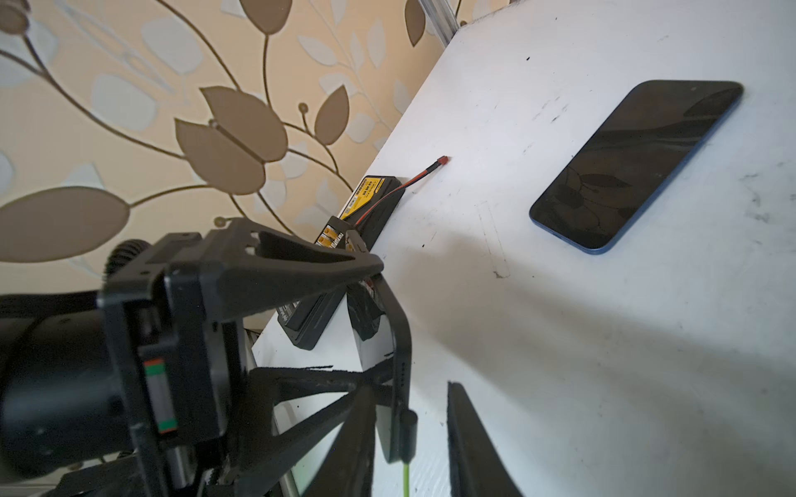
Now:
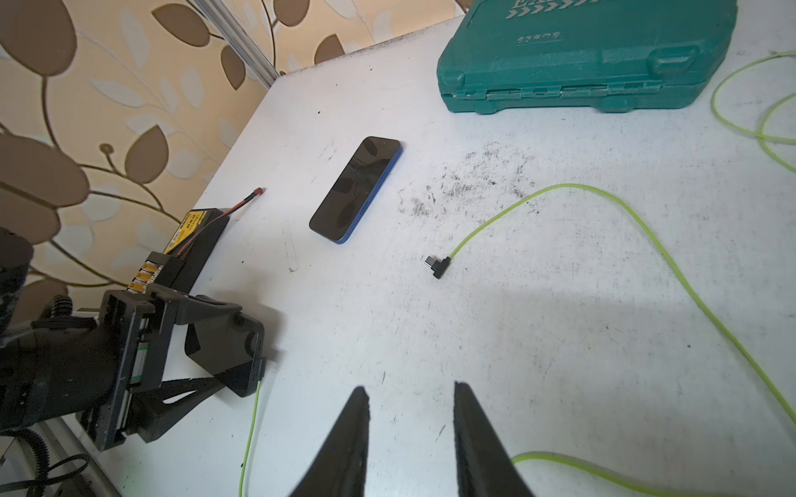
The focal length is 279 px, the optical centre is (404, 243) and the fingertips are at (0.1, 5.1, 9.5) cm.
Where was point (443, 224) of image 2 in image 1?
out of view
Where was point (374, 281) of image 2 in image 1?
[693, 342]
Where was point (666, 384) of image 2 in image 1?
out of view
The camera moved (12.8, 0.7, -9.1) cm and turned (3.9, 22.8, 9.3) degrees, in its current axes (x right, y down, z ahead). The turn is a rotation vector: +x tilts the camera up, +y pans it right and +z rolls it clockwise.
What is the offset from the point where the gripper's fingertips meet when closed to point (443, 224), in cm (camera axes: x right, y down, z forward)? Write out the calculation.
Match in image 1: out of view, so can't triangulate
Depth by eye ≈ 28.8 cm
Right of the camera ≈ 4.0 cm
Down from the camera ≈ -1.8 cm
Offset = (right, down, depth) - fingertips = (4.0, -1.8, 28.8) - (0.1, 5.1, 9.5) = (3.9, -6.9, 19.3) cm
If I closed now, would that point be between the fingertips? no
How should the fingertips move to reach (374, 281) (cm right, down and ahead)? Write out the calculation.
Match in image 1: (693, 342)
Lens distortion: small
With the camera's turn undone = (693, 342) rotated by (-3.9, -22.8, -9.3) degrees = (536, 306)
Shift in x = 536 - 374 = 162 px
Pixels from centre = 536 - 404 = 132 px
Depth = (focal length × move right - pixels from centre × move ahead) / shift = (279 × 12.8 - 132 × (-9.1)) / 162 = (3571.2 - (-1201.2)) / 162 = 4772.4 / 162 = 29.5 cm
Right of the camera ≈ -3.2 cm
Down from the camera ≈ 3.7 cm
Offset = (right, down, depth) - fingertips = (-3.2, 3.7, 29.5) - (0.1, 5.1, 9.5) = (-3.3, -1.4, 20.0) cm
If I closed now, would that point be between the fingertips? no
